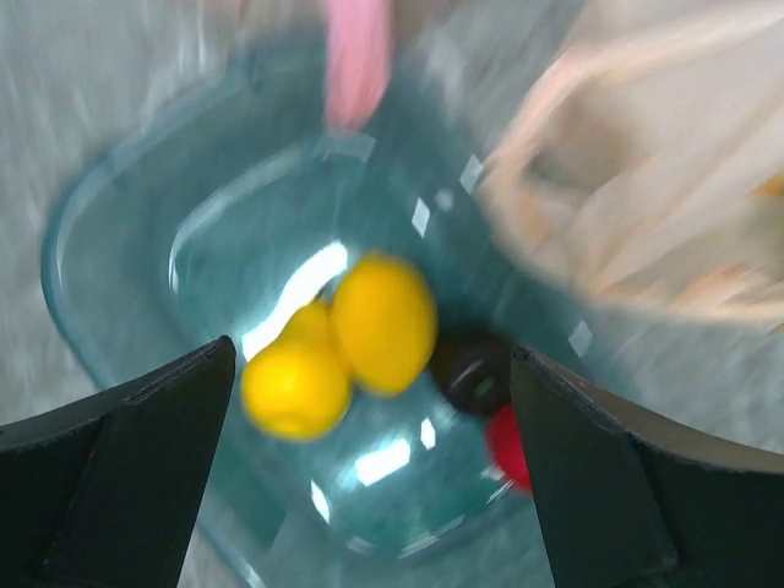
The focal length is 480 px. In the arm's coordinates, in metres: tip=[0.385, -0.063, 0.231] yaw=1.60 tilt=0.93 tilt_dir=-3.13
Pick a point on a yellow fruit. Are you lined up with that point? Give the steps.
Yellow fruit: pixel (385, 321)
Where the gripper would land if it went straight down: (379, 336)
Gap right in the image ≈ 0.003 m
Gap up in the image ≈ 0.009 m
Image right, in the arm's axes = (cos(yaw), sin(yaw)) = (cos(1.60), sin(1.60)) = (-0.029, 1.000)
Image up, in the arm's axes = (-sin(yaw), cos(yaw)) = (-1.000, -0.029)
Move = gap right × image right + gap up × image up = 0.003 × (-0.029, 1.000) + 0.009 × (-1.000, -0.029) = (-0.009, 0.003) m
New position = tip + move = (0.385, -0.063) + (-0.009, 0.003) = (0.376, -0.060) m
Length of the move = √((-0.009)² + 0.003²) = 0.009 m
Lined up (within 0.02 m)? 0.009 < 0.02, so yes
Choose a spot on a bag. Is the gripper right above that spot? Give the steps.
Bag: pixel (632, 186)
Where the gripper would land if it went straight down: (379, 336)
Gap right in the image ≈ 0.124 m
Gap up in the image ≈ 0.076 m
Image right, in the arm's axes = (cos(yaw), sin(yaw)) = (cos(1.60), sin(1.60)) = (-0.029, 1.000)
Image up, in the arm's axes = (-sin(yaw), cos(yaw)) = (-1.000, -0.029)
Move = gap right × image right + gap up × image up = 0.124 × (-0.029, 1.000) + 0.076 × (-1.000, -0.029) = (-0.080, 0.122) m
New position = tip + move = (0.385, -0.063) + (-0.080, 0.122) = (0.305, 0.059) m
Length of the move = √((-0.080)² + 0.122²) = 0.146 m
Lined up (within 0.02 m)? 0.146 ≥ 0.02, so no
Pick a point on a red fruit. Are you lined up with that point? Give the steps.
Red fruit: pixel (502, 434)
Where the gripper would land if it went straight down: (379, 336)
Gap right in the image ≈ 0.080 m
Gap up in the image ≈ -0.063 m
Image right, in the arm's axes = (cos(yaw), sin(yaw)) = (cos(1.60), sin(1.60)) = (-0.029, 1.000)
Image up, in the arm's axes = (-sin(yaw), cos(yaw)) = (-1.000, -0.029)
Move = gap right × image right + gap up × image up = 0.080 × (-0.029, 1.000) + (-0.063) × (-1.000, -0.029) = (0.061, 0.082) m
New position = tip + move = (0.385, -0.063) + (0.061, 0.082) = (0.446, 0.019) m
Length of the move = √(0.061² + 0.082²) = 0.102 m
Lined up (within 0.02 m)? 0.102 ≥ 0.02, so no
